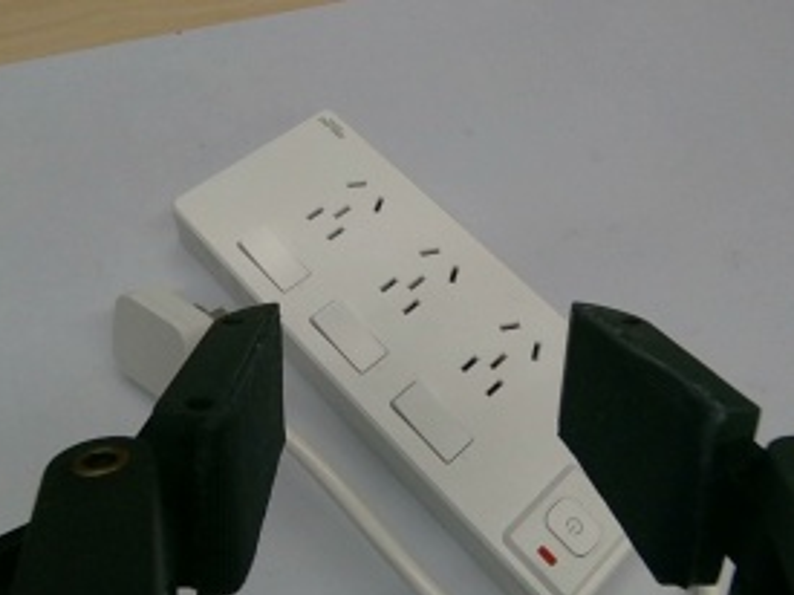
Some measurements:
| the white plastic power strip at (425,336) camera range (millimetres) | 237 |
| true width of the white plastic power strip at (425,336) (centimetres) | 8.8 |
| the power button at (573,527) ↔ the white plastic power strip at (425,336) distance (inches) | 3.3 |
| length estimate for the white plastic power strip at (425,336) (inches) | 8.2 |
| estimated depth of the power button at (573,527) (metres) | 0.208 |
